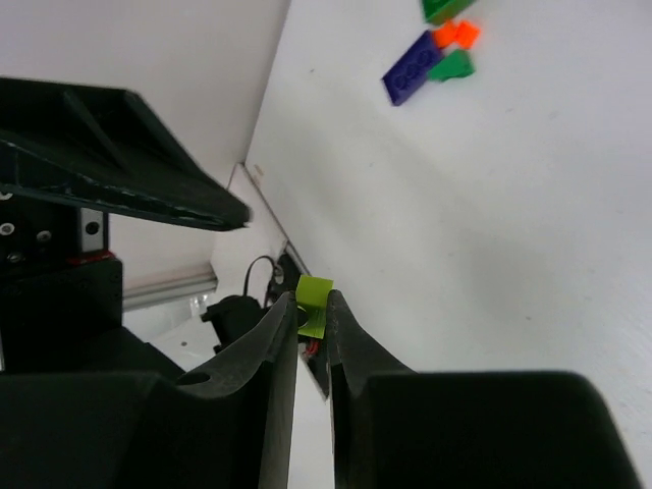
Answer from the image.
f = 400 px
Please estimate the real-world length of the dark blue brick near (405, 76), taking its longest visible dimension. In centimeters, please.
I'd put the dark blue brick near (405, 76) at 6.0 centimeters.
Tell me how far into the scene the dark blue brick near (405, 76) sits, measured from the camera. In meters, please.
Estimated at 0.365 meters.
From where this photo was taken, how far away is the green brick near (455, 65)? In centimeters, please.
Looks like 31.9 centimeters.
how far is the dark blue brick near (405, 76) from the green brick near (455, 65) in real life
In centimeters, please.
They're about 5.6 centimeters apart.
